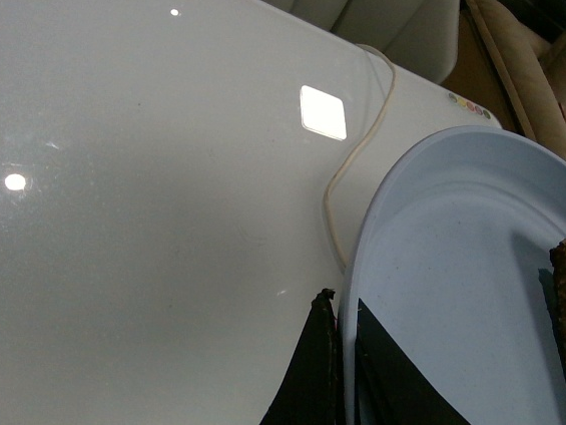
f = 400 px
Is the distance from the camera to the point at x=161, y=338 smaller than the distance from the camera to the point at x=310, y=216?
Yes.

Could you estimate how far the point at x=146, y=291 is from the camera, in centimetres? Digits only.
33.9

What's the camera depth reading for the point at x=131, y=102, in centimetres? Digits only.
41.5

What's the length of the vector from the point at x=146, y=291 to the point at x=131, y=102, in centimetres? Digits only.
20.0

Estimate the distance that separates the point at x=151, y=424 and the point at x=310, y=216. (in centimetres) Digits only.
26.1

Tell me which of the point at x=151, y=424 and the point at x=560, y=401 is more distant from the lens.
point at x=151, y=424

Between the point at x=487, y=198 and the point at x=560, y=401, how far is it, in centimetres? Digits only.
7.8

